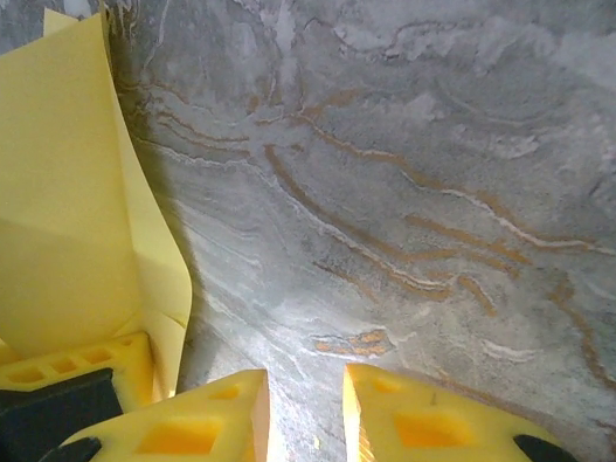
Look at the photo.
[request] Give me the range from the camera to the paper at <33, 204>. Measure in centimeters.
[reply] It's roughly 14 centimeters from the lens.
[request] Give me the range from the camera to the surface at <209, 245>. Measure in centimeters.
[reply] It's roughly 14 centimeters from the lens.
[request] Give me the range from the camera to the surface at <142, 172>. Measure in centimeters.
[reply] It's roughly 15 centimeters from the lens.
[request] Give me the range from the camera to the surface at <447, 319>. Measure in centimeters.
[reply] It's roughly 9 centimeters from the lens.
